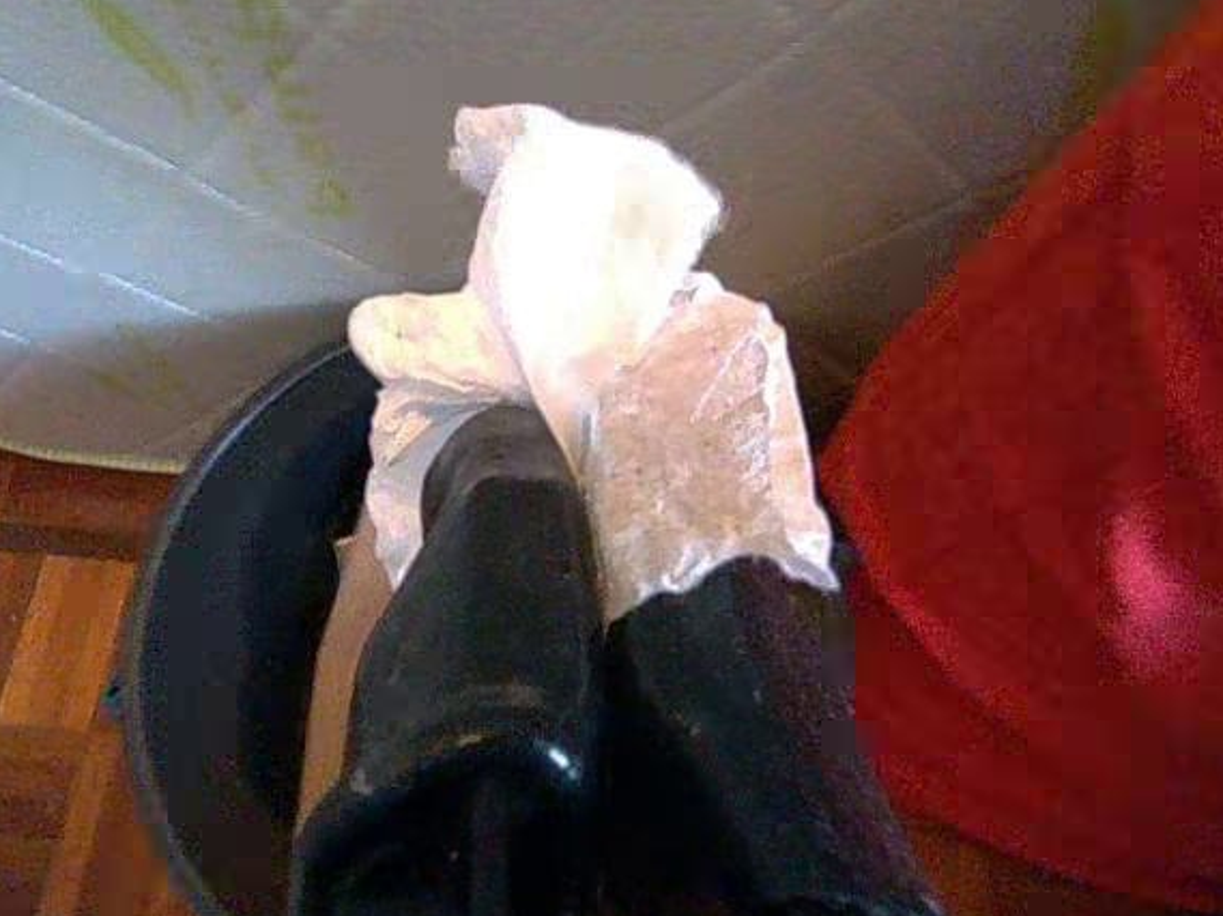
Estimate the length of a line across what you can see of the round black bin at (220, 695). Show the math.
Actual size ≈ 20.7 cm
Opposite edges: (187, 889), (277, 374)
Apparent size = √((277 - 187)² + (889 - 374)²) = 523 px
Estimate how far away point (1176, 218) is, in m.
0.17
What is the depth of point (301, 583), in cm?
45.5
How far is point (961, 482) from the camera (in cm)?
27.4
